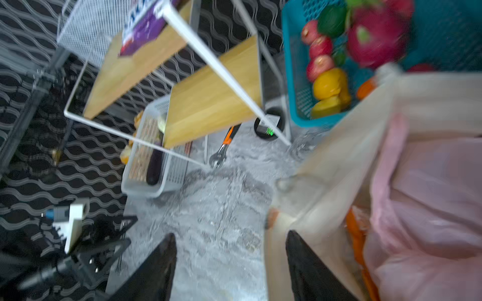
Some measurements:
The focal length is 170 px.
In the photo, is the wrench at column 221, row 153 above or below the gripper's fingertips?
above
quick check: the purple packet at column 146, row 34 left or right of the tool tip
left
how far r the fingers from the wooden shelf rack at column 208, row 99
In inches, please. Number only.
13.5
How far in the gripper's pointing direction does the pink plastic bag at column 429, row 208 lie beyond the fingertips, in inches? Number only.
2.0
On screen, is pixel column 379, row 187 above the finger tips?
yes
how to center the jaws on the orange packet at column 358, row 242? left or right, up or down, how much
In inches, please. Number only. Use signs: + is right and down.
+6.1, +4.0
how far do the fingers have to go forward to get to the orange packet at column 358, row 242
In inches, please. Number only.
2.7
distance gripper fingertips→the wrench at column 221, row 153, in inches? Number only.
17.2
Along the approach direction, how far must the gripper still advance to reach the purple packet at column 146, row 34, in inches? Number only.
7.4
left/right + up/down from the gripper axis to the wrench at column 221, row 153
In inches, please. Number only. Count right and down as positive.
-1.1, +6.7
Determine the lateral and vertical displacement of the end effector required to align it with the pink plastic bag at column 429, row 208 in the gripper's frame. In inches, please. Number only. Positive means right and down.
+7.3, +1.2
